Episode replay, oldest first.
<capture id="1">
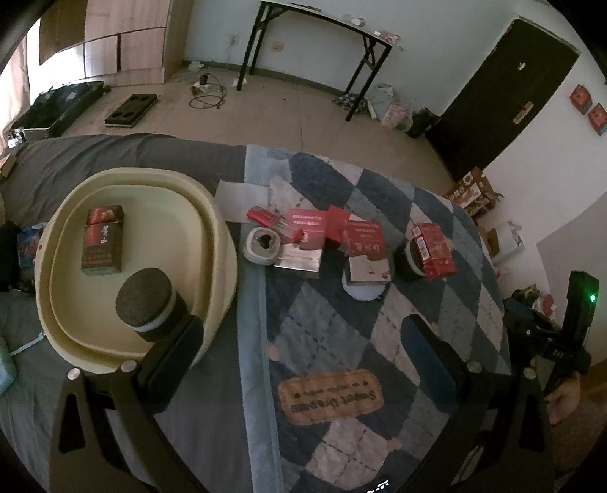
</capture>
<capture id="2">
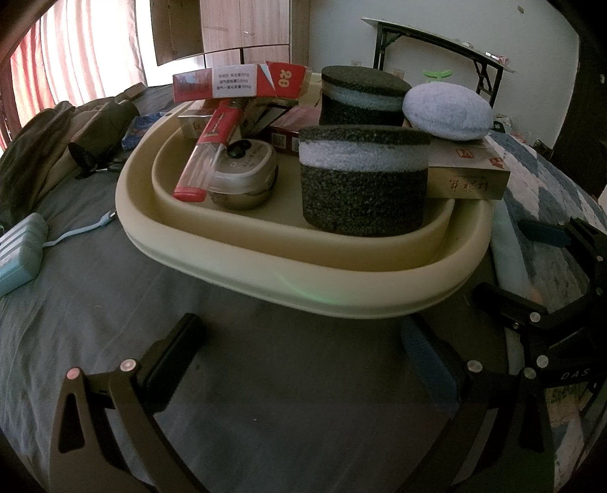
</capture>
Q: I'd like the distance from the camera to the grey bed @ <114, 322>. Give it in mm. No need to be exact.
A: 98 millimeters or so.
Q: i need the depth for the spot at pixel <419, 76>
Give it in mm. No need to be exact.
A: That's 1306 millimeters.
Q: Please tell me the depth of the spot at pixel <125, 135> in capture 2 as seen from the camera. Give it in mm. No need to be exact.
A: That's 186 millimeters.
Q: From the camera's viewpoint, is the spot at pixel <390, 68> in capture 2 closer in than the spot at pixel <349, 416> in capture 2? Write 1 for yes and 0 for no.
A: 0
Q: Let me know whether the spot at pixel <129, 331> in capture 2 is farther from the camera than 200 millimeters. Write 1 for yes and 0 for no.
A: 0
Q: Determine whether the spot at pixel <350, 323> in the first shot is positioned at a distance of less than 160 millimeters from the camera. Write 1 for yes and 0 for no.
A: 0
